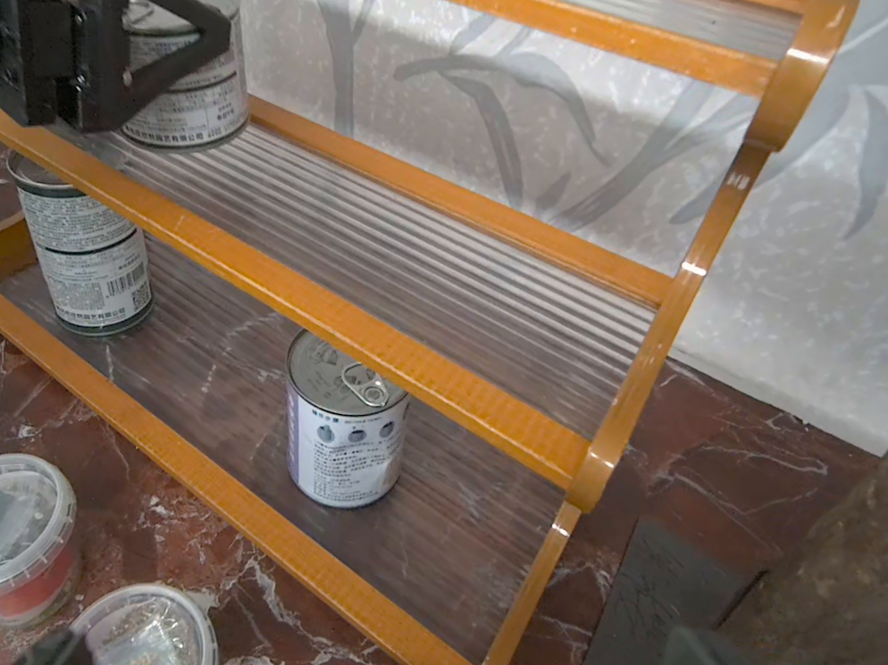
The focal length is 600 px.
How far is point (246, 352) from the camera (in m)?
0.473
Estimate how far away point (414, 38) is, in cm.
55.4
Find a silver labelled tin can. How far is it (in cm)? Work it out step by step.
Position in the image: (345, 405)
Edge pixels: (289, 419), (405, 419)
Span in pixels = 405 - 289 = 116 px
Real span ≈ 6.6 cm
Distance from the camera = focal length × real span / span in pixels = 600 × 6.6 / 116 = 34.1 cm
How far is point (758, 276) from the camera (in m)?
0.487
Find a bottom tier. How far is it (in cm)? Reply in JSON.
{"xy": [434, 565], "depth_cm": 36.2}
